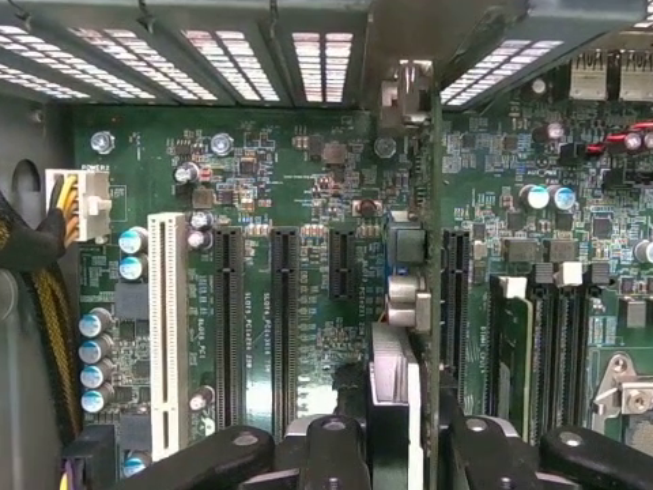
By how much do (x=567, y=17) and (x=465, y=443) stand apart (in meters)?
0.079

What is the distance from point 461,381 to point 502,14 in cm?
14.4

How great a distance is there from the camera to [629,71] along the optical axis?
174mm

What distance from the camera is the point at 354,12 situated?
8.8 centimetres

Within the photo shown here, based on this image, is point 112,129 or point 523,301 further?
point 112,129

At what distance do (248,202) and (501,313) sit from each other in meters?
0.100

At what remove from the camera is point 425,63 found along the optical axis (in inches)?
4.52

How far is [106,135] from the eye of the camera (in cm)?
19.2

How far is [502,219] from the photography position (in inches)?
7.71

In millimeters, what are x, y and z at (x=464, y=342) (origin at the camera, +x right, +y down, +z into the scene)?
(51, 36, 197)

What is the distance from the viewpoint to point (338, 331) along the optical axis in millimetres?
200

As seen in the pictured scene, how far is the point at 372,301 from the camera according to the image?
0.654 ft

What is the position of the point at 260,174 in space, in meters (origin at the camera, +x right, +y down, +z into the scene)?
(-0.024, -0.025, 0.195)

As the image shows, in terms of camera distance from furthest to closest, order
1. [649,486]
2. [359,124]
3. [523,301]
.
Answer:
[359,124] → [523,301] → [649,486]

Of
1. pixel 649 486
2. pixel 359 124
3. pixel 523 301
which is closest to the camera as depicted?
pixel 649 486

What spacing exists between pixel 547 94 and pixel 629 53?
0.029 m

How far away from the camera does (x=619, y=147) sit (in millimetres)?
185

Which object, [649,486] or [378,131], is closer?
[649,486]

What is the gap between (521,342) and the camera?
0.567 feet

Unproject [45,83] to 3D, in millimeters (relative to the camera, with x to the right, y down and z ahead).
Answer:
(-79, -46, 154)

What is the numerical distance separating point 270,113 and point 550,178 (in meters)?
0.106
